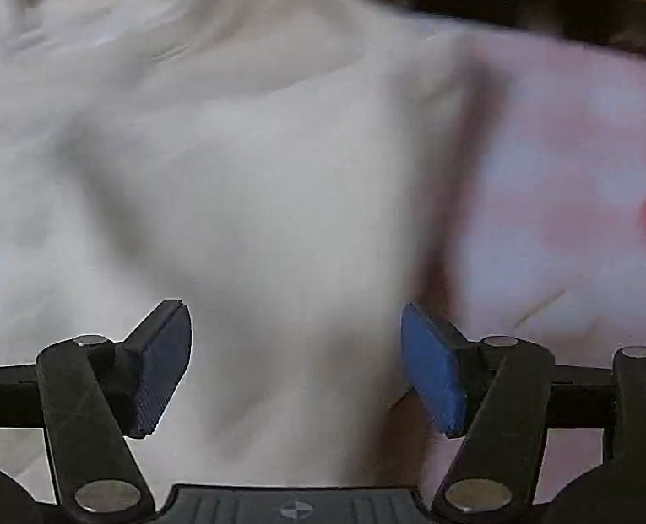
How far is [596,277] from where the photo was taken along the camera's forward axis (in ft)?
0.725

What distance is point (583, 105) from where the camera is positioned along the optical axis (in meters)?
0.273

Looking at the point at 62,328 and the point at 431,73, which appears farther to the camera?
the point at 431,73

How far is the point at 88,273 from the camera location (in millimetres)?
228

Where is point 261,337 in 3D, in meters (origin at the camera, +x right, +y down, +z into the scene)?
(-0.020, 0.026, 0.211)

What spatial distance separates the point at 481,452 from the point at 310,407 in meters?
0.130

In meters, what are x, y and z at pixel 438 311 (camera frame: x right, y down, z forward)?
(0.040, 0.018, 0.218)

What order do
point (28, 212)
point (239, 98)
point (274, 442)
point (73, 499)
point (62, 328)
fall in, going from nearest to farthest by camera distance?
point (73, 499)
point (274, 442)
point (62, 328)
point (28, 212)
point (239, 98)

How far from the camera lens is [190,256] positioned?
23.2 cm

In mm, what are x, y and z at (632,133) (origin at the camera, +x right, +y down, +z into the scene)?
(142, -54, 260)

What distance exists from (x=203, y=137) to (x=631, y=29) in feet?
0.782

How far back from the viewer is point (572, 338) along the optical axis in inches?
8.20

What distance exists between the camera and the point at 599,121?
0.872 ft

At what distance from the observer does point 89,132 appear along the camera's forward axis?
0.273 meters

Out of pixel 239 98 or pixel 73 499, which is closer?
pixel 73 499

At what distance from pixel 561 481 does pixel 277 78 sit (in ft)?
0.697

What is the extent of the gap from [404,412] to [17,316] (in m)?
0.143

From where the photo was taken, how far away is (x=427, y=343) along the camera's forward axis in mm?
115

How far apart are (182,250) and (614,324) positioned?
0.161 metres

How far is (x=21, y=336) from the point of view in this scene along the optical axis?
21.3 cm

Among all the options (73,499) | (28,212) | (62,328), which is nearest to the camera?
(73,499)

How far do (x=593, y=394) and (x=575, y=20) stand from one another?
0.956ft
